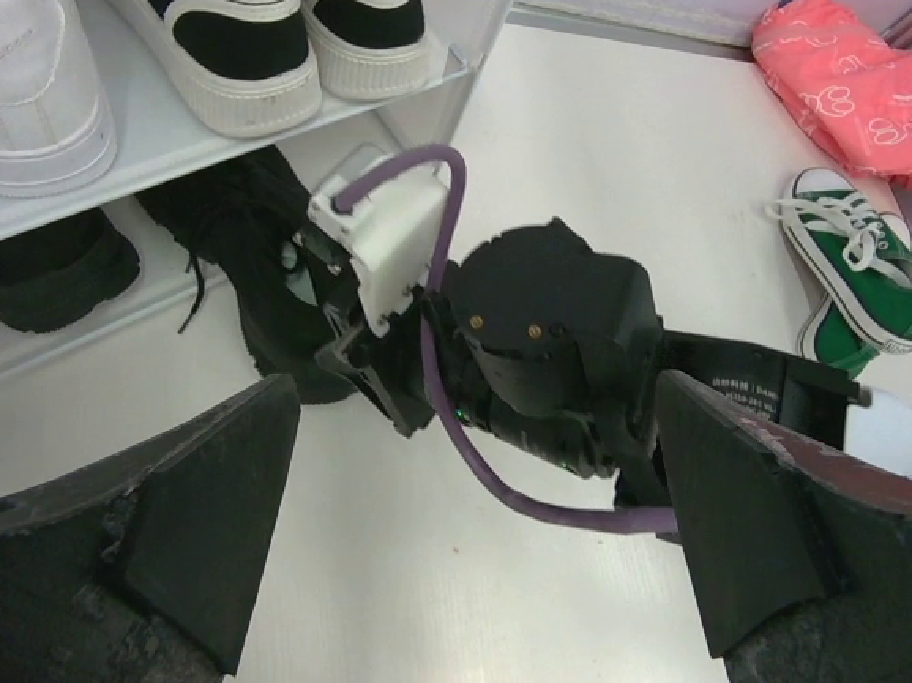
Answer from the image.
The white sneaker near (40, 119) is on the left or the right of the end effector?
Left
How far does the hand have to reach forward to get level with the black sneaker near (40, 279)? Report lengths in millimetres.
About 167 millimetres
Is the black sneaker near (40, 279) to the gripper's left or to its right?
Left
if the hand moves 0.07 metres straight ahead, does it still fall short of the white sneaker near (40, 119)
Yes
